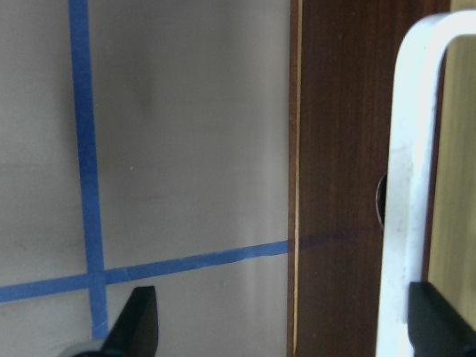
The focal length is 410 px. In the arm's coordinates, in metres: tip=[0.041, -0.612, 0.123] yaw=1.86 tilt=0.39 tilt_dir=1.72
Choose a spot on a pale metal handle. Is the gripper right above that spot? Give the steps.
Pale metal handle: at (425, 42)
Going straight down, the gripper lands at: (195, 203)
Offset right in the image ≈ 0.037 m
Offset up in the image ≈ 0.093 m
Image right, in the arm's axes = (cos(yaw), sin(yaw)) = (cos(1.86), sin(1.86)) = (-0.285, 0.958)
Image up, in the arm's axes = (-sin(yaw), cos(yaw)) = (-0.958, -0.285)
Move = offset right × image right + offset up × image up = 0.037 × (-0.285, 0.958) + 0.093 × (-0.958, -0.285) = (-0.100, 0.009) m
Target = tip + move = (0.041, -0.612) + (-0.100, 0.009) = (-0.059, -0.603) m
Distance to move = √((-0.100)² + 0.009²) = 0.100 m
Lined up (within 0.02 m)? 0.100 ≥ 0.02, so no
